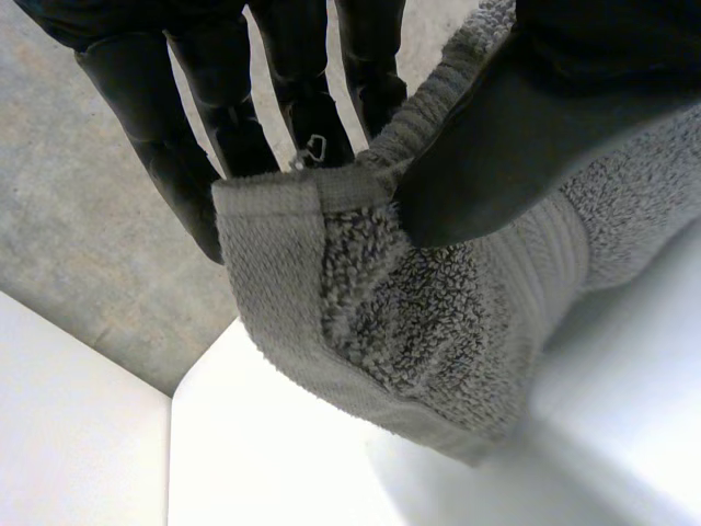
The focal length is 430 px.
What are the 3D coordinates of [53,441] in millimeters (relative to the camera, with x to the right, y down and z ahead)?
(-306, 179, 437)

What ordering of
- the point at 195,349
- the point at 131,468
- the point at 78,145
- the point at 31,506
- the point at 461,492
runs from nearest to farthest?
1. the point at 461,492
2. the point at 31,506
3. the point at 131,468
4. the point at 78,145
5. the point at 195,349

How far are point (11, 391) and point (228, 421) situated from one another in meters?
0.229

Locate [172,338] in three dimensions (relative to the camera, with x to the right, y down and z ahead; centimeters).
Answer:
(-28.5, 11.3, 68.1)

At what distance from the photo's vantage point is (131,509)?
0.431 metres

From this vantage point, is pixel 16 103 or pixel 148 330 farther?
pixel 148 330

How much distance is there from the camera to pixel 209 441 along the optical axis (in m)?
0.477

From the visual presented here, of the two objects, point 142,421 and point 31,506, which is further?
point 142,421

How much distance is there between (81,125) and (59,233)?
0.501 ft

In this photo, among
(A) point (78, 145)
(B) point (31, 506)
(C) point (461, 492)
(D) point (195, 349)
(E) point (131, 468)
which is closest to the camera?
(C) point (461, 492)

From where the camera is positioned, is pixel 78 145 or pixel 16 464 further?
pixel 78 145

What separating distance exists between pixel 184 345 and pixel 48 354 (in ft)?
0.620

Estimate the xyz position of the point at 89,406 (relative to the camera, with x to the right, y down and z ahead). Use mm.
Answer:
(-319, 169, 518)

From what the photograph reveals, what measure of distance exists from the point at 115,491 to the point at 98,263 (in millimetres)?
324

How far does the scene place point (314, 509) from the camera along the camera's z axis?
301 mm

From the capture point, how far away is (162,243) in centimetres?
64.7

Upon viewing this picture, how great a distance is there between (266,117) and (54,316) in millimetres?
426

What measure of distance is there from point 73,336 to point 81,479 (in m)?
0.259

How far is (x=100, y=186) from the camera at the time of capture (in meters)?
0.601

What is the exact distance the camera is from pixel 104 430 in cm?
50.3

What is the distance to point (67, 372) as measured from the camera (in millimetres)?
541

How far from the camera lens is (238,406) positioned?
18.89 inches

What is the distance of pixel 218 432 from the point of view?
1.557 ft
